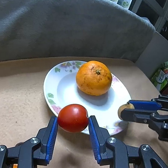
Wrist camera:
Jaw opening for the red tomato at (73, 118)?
1.2 inches.
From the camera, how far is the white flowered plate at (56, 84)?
8.3 inches.
